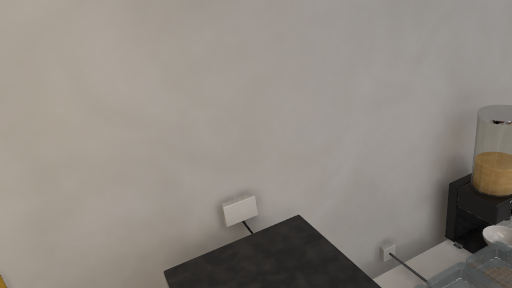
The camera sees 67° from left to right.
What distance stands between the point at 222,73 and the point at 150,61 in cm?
21.4

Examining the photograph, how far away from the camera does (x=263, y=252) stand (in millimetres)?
1093

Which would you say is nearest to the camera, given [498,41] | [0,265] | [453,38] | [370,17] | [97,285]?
[0,265]

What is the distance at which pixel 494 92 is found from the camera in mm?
1758

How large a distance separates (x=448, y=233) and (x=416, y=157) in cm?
44.2

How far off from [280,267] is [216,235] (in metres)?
0.367

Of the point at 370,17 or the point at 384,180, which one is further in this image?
the point at 384,180

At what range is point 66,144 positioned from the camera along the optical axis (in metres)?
1.029

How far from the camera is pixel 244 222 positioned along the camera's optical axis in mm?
1328

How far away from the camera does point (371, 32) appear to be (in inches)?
53.14

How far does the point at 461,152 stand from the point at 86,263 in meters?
1.625

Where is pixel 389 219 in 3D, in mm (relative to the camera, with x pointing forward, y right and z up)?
(1718, 594, -336)

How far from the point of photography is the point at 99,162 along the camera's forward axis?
1.082 m

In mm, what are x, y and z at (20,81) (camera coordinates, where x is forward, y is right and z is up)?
(938, -572, 152)

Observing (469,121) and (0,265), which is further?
(469,121)

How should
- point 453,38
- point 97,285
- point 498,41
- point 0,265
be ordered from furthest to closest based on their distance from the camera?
point 498,41 > point 453,38 > point 97,285 > point 0,265

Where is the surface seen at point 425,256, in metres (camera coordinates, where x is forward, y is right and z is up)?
(1.745, 0.766, -0.508)

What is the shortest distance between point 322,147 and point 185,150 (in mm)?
516

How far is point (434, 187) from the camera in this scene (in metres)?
1.787

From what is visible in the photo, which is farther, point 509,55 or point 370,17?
point 509,55

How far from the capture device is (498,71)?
1.723 meters

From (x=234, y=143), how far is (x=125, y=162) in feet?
1.117

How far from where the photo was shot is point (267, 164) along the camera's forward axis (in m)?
1.335
